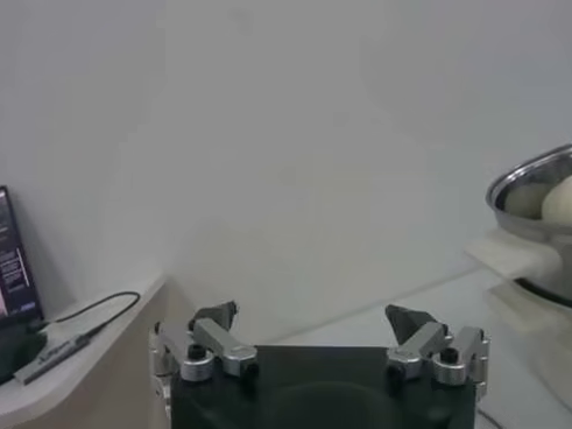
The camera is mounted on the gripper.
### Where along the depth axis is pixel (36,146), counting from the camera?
692 mm

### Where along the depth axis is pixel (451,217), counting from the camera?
673 mm

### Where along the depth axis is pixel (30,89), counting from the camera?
676 mm

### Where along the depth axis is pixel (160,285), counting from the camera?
682 mm

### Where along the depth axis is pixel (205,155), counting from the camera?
677 mm

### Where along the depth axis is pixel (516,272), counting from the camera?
305 mm

